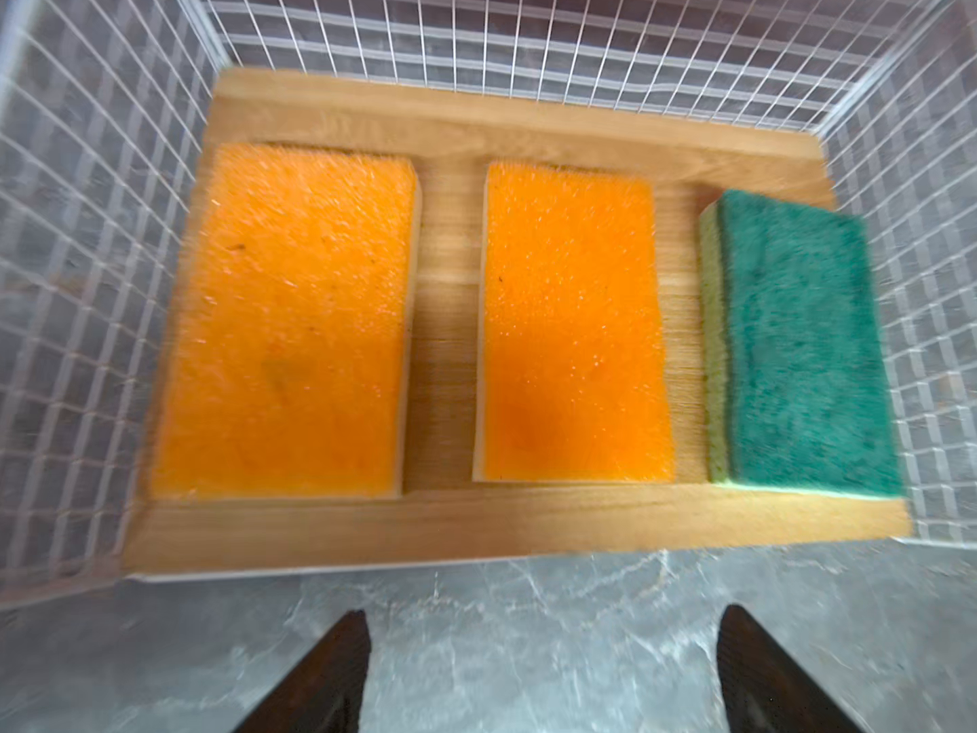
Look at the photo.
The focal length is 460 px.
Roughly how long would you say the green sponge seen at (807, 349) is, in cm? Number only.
11.5
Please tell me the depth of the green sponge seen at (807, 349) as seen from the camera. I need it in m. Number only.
0.183
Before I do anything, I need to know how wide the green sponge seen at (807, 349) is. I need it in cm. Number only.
7.2
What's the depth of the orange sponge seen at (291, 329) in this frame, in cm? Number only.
15.2
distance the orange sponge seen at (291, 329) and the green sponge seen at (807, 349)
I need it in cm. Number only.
19.1
